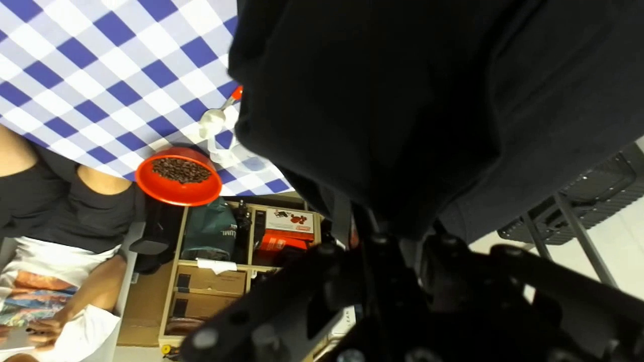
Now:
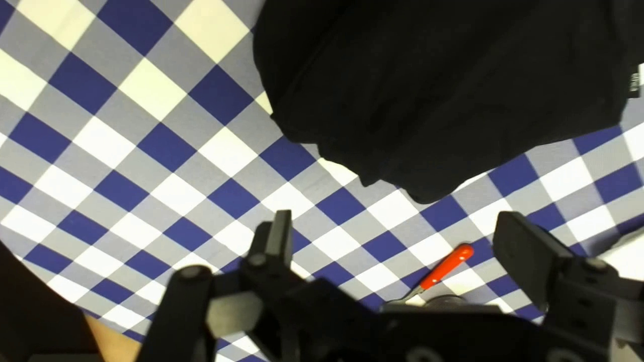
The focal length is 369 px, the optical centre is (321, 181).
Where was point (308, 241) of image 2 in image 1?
[136, 35]
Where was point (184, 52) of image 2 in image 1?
out of view
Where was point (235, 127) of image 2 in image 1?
out of view
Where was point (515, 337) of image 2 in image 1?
on the gripper
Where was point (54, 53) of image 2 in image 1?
out of view
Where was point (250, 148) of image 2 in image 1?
out of view
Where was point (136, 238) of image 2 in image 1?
out of view
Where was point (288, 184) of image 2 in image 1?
out of view
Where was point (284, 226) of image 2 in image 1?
on the gripper
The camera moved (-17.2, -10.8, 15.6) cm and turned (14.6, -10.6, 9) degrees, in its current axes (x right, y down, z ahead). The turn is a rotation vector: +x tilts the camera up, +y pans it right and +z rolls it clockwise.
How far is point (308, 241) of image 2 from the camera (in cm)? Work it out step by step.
Same point in image 1: (136, 35)
Lens distortion: small
Without the rotation = (136, 35) rotated by (-14.6, 10.6, -9) degrees = (211, 163)
Parallax in x = 211 - 308 = -97 px
Pixels from centre = 211 - 321 = -110 px
Depth = (focal length * move right - pixels from centre * move ahead) / parallax = (369 * (-17.2) - (-110) * 15.6) / (-97) = (-6346.8 - (-1716)) / (-97) = -4630.8 / (-97) = 47.7 cm
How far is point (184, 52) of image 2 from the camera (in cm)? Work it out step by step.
Same point in image 1: out of view, so can't triangulate
Depth by eye ≈ 32.1 cm
